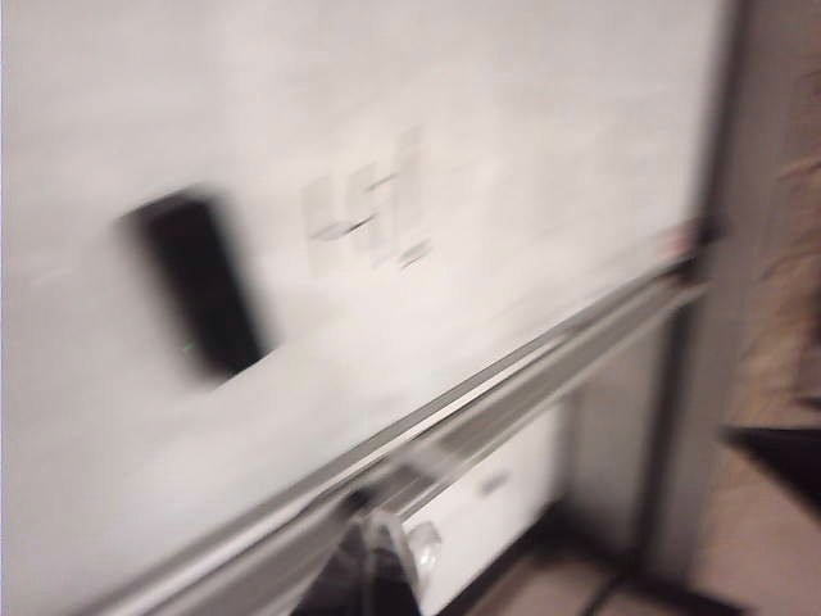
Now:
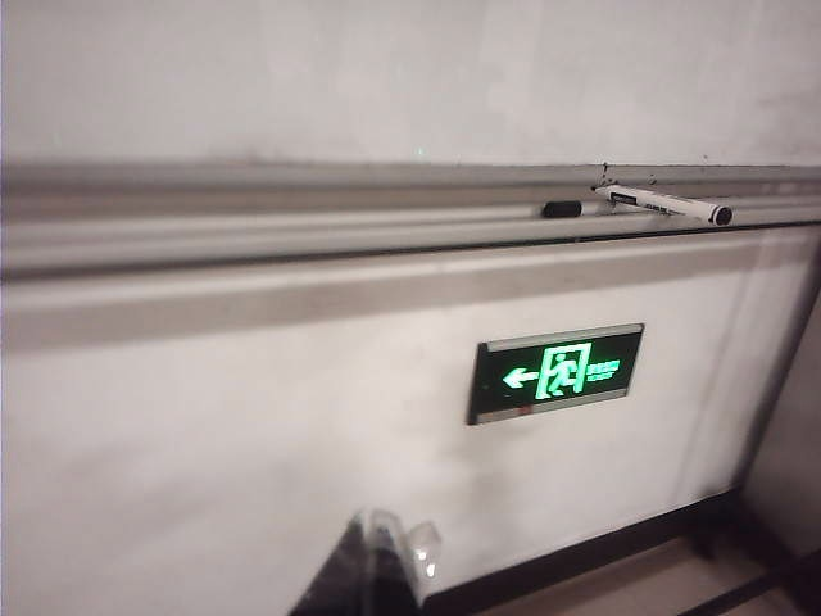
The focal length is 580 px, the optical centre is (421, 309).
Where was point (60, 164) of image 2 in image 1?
out of view
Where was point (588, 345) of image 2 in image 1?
hidden
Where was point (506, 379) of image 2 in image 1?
hidden
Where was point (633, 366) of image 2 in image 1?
hidden
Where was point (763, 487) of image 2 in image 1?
[585, 490]
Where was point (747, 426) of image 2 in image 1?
[561, 447]
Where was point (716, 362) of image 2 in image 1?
hidden
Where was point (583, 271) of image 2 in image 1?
hidden
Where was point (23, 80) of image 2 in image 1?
out of view
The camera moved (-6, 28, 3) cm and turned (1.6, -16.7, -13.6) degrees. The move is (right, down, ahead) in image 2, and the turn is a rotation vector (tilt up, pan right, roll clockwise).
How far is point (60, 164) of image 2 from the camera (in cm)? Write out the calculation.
Match in image 1: out of view, so can't triangulate
Depth ~ 35.8 cm
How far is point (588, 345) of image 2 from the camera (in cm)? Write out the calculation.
Match in image 1: hidden, so can't triangulate
Depth ~ 104.8 cm
